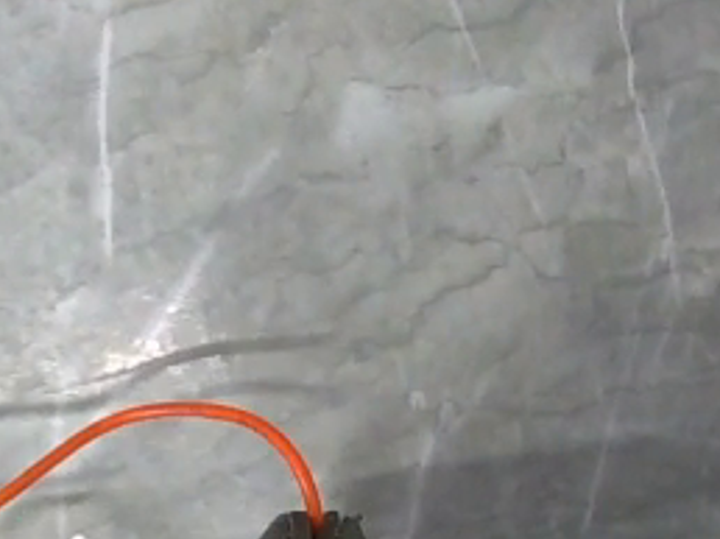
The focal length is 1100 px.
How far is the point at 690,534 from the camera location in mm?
151

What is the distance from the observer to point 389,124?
0.144 m

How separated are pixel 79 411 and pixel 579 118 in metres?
0.082

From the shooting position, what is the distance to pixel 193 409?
156 millimetres

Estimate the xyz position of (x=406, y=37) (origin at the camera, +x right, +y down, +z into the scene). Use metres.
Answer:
(0.006, -0.028, 0.141)

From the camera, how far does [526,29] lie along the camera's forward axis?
0.139 m

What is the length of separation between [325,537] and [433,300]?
0.121 feet

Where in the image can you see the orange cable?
(1, 495)

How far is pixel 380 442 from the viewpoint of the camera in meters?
0.154

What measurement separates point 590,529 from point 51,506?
0.265ft

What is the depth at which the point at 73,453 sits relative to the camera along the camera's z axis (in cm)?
16.1

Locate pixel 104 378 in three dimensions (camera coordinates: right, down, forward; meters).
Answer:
(-0.037, 0.016, 0.158)

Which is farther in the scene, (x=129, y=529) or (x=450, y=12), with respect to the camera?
(x=129, y=529)

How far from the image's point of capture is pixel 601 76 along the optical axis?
13.9 cm

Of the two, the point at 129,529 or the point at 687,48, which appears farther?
the point at 129,529

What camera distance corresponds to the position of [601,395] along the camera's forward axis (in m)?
0.148
